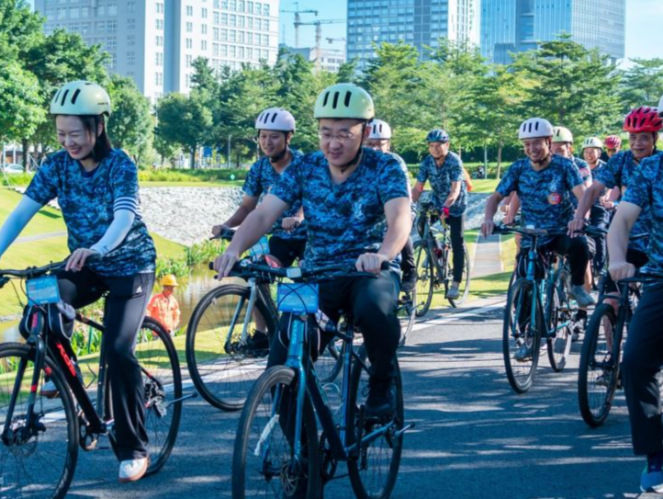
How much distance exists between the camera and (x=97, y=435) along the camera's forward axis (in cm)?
603

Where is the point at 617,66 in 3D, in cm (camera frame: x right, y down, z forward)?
(1753, -1124, 7747)

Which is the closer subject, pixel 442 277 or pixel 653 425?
pixel 653 425

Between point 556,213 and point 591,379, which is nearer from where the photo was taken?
point 591,379

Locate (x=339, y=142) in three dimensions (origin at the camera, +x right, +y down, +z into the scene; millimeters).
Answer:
(35, -486, 5716)

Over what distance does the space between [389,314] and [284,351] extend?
0.61 meters

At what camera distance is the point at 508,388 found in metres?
9.42

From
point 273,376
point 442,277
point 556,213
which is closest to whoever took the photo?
point 273,376

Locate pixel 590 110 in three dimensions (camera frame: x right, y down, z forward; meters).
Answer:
(13.55, -7.28, 66.09)

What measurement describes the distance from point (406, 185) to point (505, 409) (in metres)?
3.30

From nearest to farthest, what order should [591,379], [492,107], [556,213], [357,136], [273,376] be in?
[273,376], [357,136], [591,379], [556,213], [492,107]

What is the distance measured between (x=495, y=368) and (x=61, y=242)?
29.8 m

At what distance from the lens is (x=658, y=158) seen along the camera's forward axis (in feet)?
21.1

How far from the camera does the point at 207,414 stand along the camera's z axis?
8.19 metres

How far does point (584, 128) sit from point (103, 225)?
205ft

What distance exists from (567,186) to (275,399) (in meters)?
5.51

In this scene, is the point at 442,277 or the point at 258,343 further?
the point at 442,277

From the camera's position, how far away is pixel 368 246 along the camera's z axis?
5.75 m

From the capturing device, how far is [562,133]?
12085mm

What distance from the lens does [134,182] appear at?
5997 millimetres

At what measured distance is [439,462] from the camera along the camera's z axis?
698 cm

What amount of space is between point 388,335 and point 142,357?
2.82 m

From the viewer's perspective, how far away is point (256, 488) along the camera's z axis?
4.76 metres
